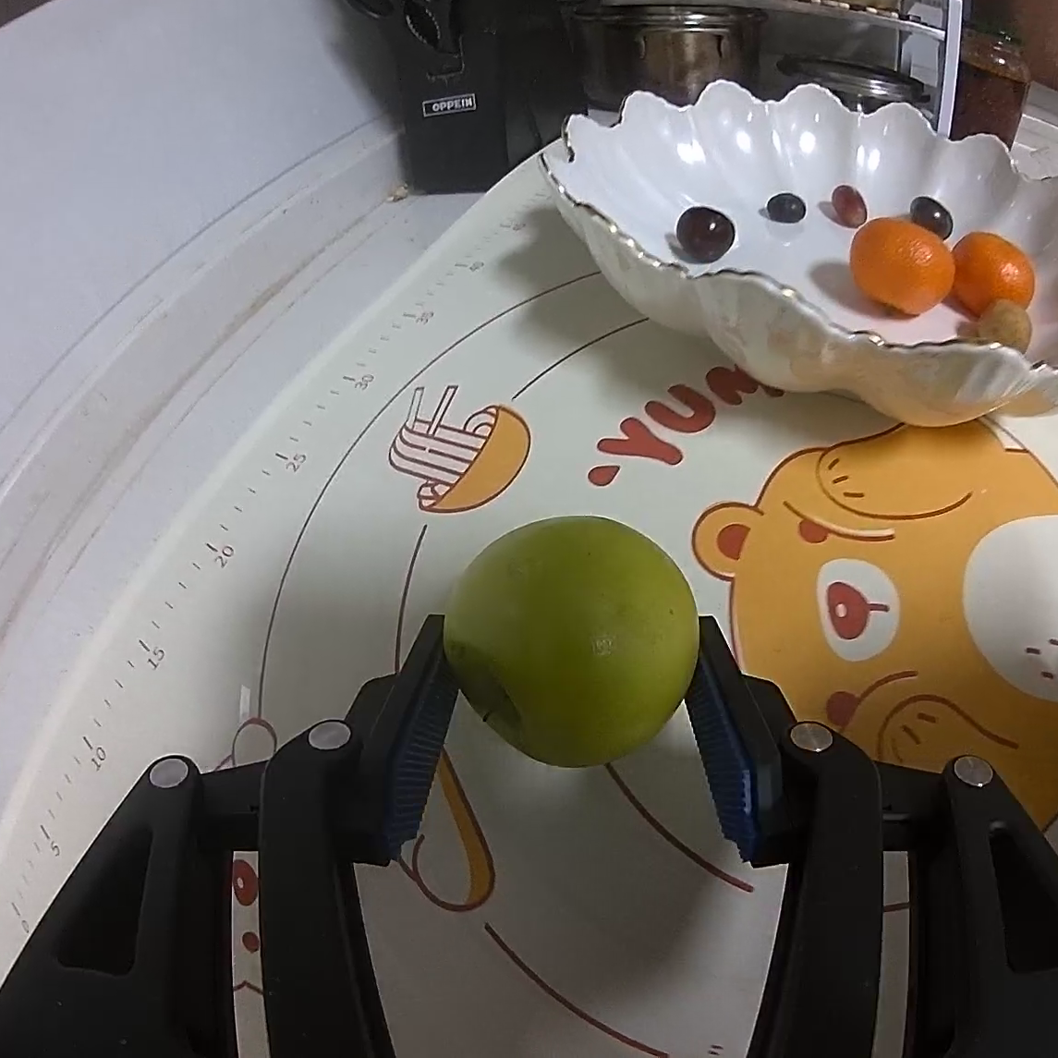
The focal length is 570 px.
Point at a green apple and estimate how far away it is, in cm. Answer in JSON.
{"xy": [573, 622], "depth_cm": 9.0}
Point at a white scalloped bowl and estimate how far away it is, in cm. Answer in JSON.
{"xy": [784, 305], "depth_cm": 13.0}
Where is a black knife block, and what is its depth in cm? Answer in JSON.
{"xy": [480, 109], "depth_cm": 32.0}
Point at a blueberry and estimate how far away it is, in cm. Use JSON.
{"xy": [706, 234], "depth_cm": 24.2}
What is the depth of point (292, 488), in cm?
20.7
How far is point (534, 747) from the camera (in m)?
0.09
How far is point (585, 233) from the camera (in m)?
0.18
